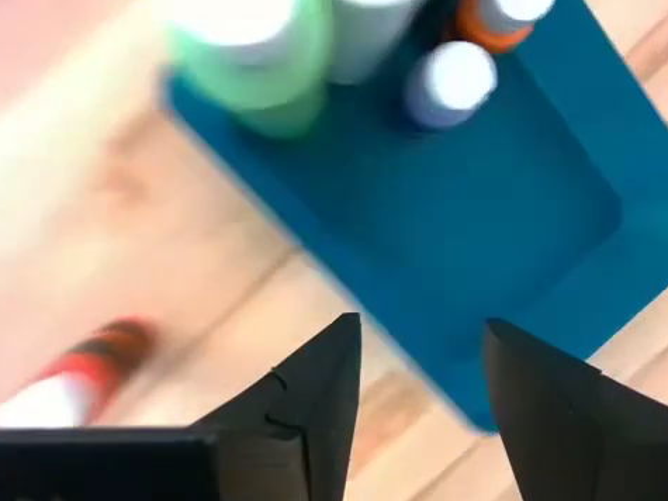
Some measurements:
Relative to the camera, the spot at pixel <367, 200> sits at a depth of 29 centimeters.
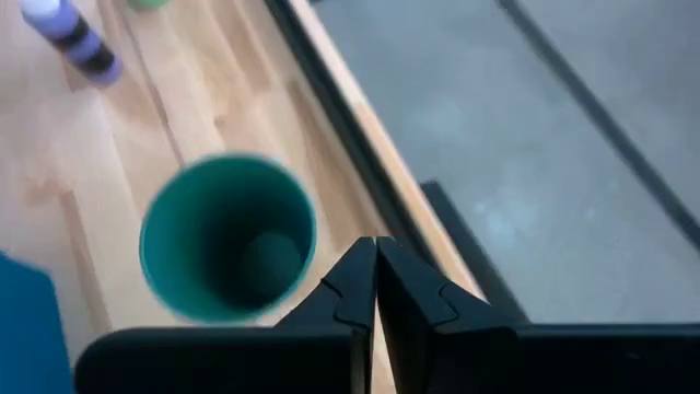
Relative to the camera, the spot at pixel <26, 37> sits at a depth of 35 centimeters.
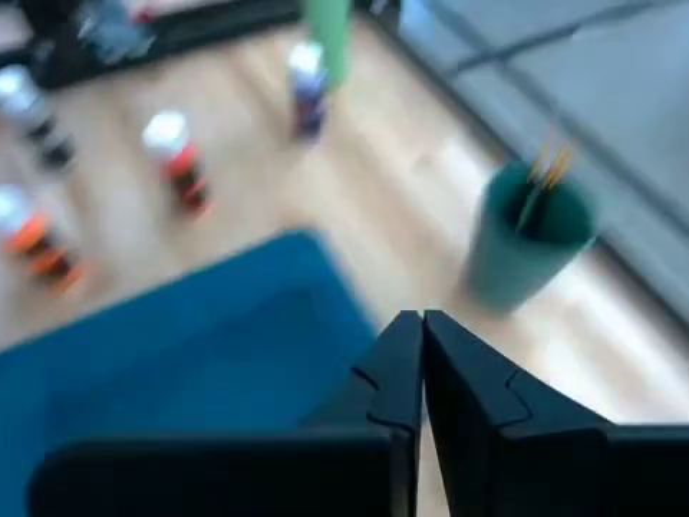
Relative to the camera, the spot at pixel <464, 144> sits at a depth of 53 centimeters.
